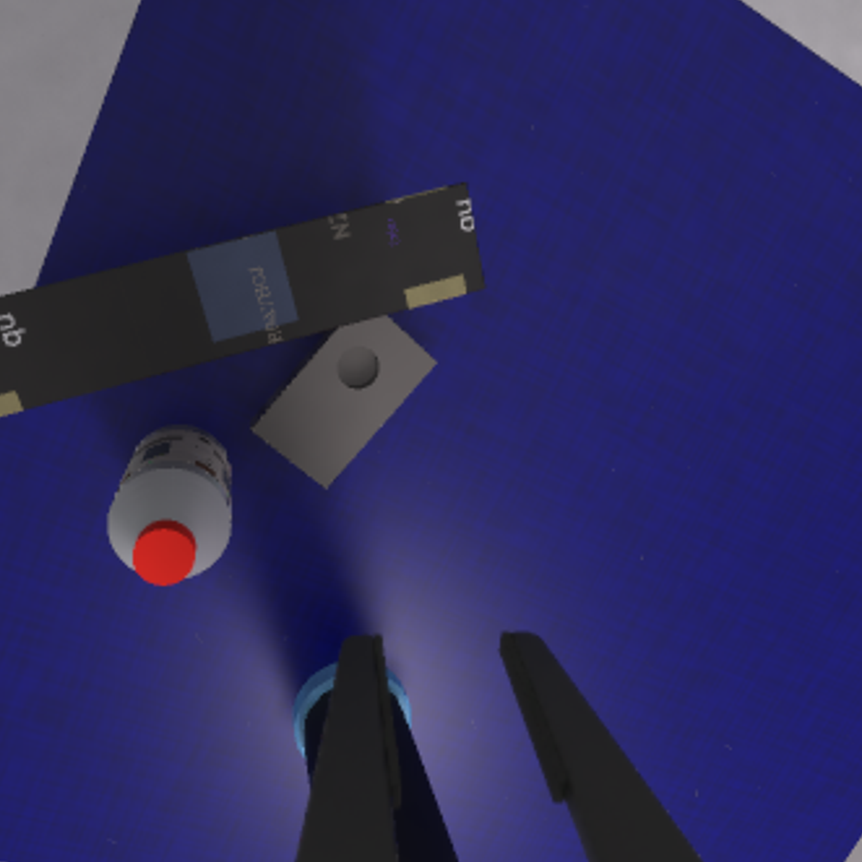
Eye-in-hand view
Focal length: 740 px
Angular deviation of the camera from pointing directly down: 21°
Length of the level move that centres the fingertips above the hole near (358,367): 1.8 inches
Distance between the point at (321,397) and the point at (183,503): 5.2 inches
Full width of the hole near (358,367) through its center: 1.1 inches
